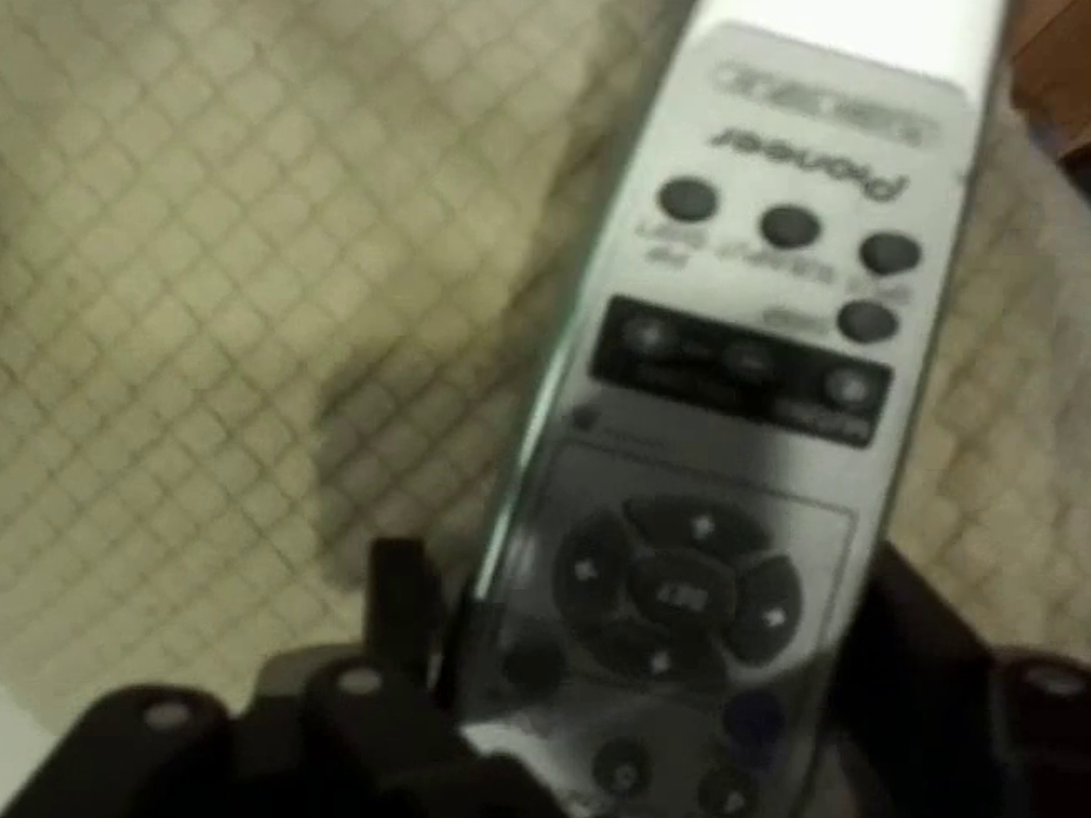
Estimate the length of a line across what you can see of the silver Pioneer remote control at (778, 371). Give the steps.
Actual size ~ 4.0 cm
Edge pixels: (572, 309), (911, 412)
Apparent size = sqrt((911 - 572)**2 + (412 - 309)**2) = 354 px
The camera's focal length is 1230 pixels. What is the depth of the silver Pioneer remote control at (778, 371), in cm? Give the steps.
Depth = focal length * actual size / apparent size = 1230 * 4.0 / 354 = 13.9 cm
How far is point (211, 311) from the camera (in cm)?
16.3
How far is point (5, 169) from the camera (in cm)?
16.4
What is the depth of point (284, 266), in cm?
16.1
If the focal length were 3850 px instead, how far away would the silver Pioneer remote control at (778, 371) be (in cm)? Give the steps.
Depth = focal length * actual size / apparent size = 3850 * 4.0 / 354 = 43.5 cm
